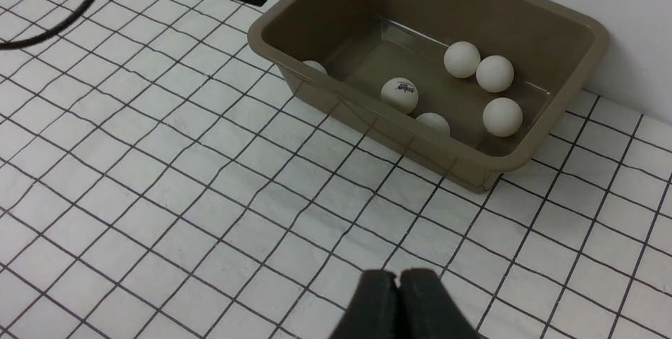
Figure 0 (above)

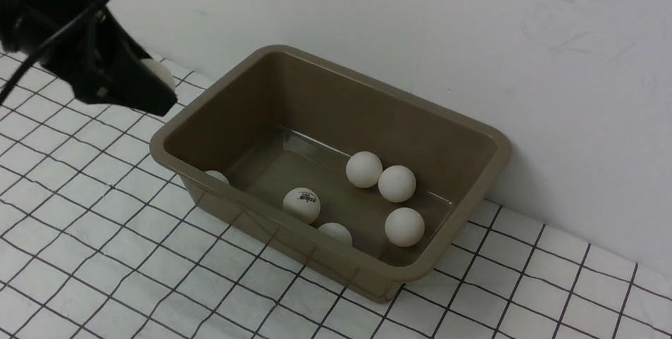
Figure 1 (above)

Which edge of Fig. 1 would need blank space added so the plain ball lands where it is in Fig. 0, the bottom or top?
Bottom.
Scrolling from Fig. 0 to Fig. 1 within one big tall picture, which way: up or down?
Up.
